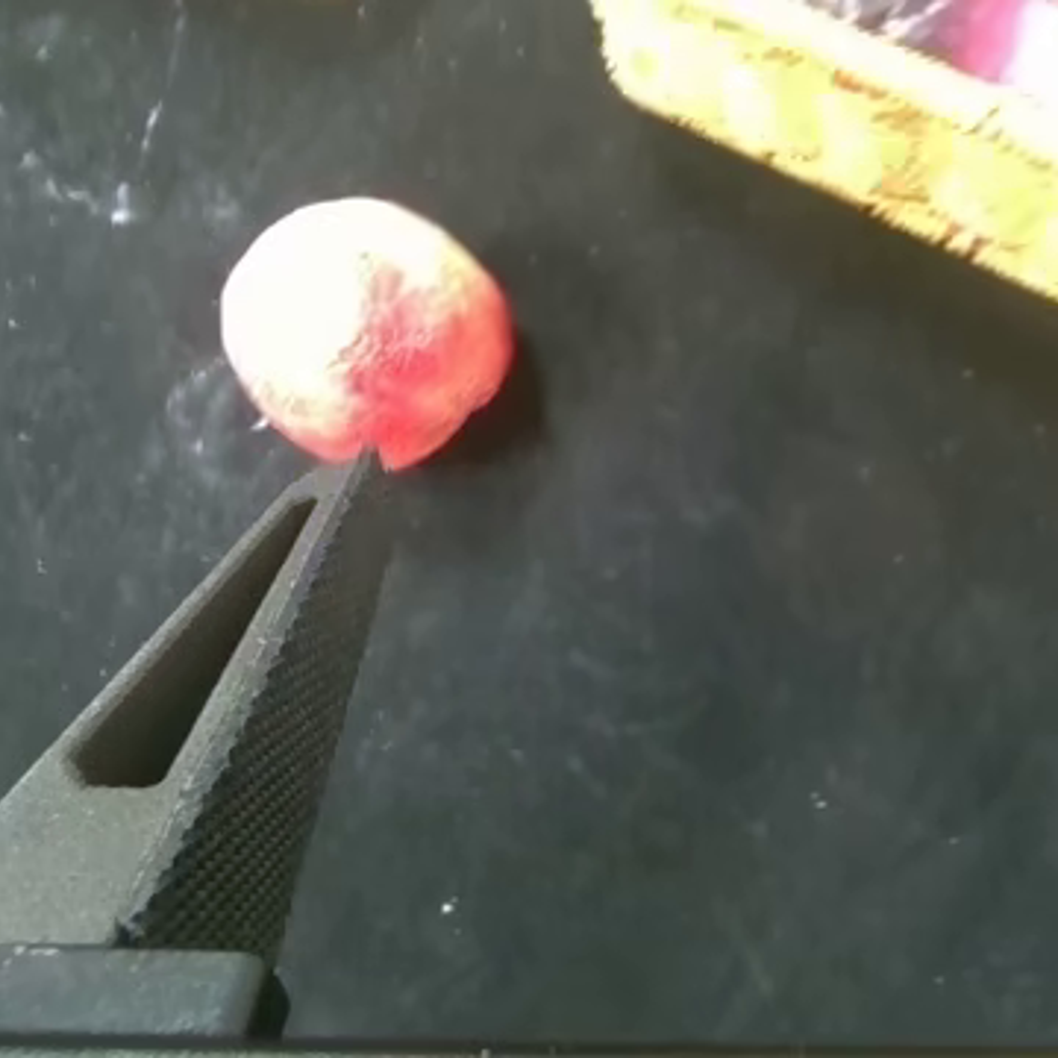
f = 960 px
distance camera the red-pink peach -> 0.224 m.
